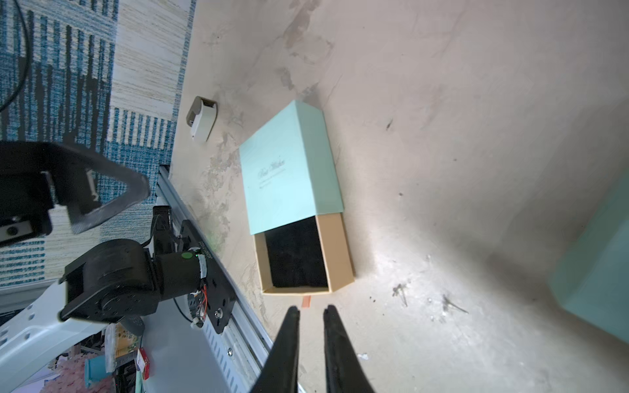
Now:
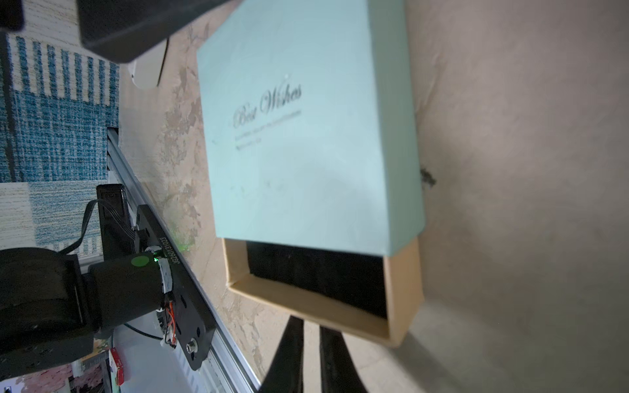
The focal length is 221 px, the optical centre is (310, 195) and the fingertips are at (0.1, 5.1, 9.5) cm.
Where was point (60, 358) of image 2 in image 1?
[140, 311]
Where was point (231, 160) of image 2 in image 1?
[257, 194]
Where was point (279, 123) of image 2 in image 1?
[277, 174]
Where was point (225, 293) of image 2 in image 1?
[244, 271]
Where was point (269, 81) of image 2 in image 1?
[273, 154]
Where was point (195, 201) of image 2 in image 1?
[227, 214]
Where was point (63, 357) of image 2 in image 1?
[142, 311]
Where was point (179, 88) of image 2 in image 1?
[221, 144]
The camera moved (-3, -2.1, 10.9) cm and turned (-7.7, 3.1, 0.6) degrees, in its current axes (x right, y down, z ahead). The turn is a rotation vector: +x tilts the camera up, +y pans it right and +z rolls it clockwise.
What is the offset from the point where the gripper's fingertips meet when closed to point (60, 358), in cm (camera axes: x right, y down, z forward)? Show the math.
Same point in image 1: (140, 311)
Lens distortion: small
With the camera's turn undone = (140, 311) rotated by (7.7, -3.1, -0.6) degrees = (132, 281)
Parallax in y = 281 - 358 = -77 px
Pixels from centre = 281 - 195 = 86 px
Depth = (focal length * move down - pixels from centre * move ahead) / parallax = (221 * (-2.1) - 86 * 10.9) / (-77) = (-464.1 - 937.4) / (-77) = -1401.5 / (-77) = 18.2 cm
Right of the camera ≈ -20.6 cm
Down from the camera ≈ 12.6 cm
From the fingertips = (right, down, depth) - fingertips = (-20.6, 12.6, 18.2) - (0.1, 5.1, 9.5) = (-20.7, 7.5, 8.7) cm
If I closed now, would that point be between the fingertips? no
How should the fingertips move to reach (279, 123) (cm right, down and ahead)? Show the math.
Same point in image 1: (277, 174)
Lens distortion: small, but non-square pixels can throw off triangulation
Estimated depth ≈ 7.9 cm
Right of the camera ≈ -1.1 cm
Down from the camera ≈ -2.4 cm
From the fingertips = (right, down, depth) - fingertips = (-1.1, -2.4, 7.9) - (0.1, 5.1, 9.5) = (-1.2, -7.5, -1.6) cm
If I closed now, would that point be between the fingertips? no
